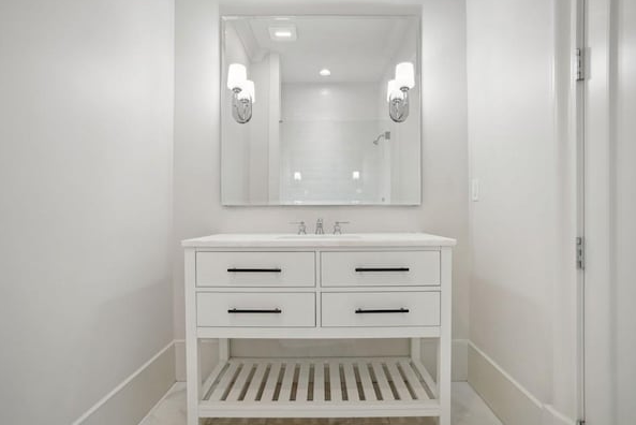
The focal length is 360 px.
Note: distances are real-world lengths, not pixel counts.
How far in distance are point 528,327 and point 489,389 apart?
1.63 ft

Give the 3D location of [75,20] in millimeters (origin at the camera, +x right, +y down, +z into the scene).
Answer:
(-836, -661, 1272)

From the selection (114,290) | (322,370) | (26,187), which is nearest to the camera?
(26,187)

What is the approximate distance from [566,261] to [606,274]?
0.46 ft

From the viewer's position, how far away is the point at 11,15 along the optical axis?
102 cm

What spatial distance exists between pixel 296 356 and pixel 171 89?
164cm

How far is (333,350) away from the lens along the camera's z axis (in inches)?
80.6

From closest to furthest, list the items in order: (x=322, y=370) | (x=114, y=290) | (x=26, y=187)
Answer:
(x=26, y=187)
(x=114, y=290)
(x=322, y=370)

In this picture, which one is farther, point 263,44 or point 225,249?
point 263,44

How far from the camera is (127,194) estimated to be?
158cm

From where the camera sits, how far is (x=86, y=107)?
4.31 feet

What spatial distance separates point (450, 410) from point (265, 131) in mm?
1682

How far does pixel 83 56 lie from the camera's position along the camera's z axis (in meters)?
1.30

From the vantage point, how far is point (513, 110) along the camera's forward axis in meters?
1.55

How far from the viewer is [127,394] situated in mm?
1528

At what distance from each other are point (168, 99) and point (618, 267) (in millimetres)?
2090

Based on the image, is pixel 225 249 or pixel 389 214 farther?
pixel 389 214

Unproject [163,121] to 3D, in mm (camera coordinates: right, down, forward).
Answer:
(-819, -481, 1945)

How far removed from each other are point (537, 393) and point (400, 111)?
1.47 meters

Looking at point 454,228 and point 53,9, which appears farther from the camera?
point 454,228

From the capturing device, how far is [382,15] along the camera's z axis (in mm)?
2043

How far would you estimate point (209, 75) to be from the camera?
2.06 metres

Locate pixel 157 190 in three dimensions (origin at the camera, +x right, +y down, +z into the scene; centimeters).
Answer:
(-82, -11, 187)
